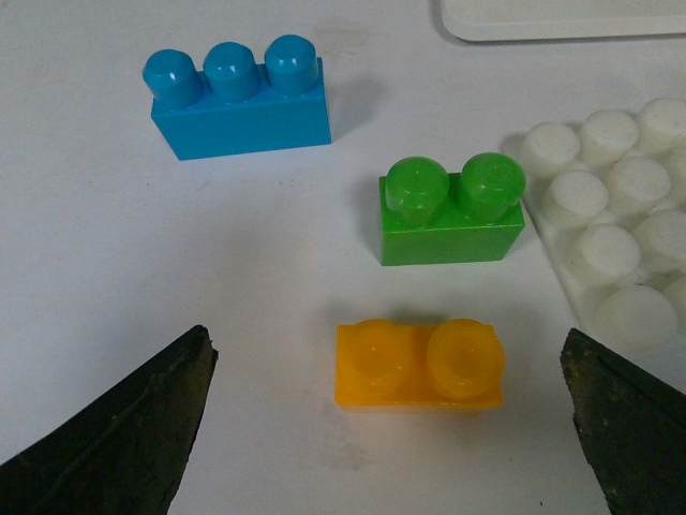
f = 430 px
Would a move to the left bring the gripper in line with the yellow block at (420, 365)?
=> Nope
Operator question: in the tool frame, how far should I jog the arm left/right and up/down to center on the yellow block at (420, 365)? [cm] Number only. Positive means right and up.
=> [1.9, -4.3]
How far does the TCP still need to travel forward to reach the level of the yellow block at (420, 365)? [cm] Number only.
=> 3.8
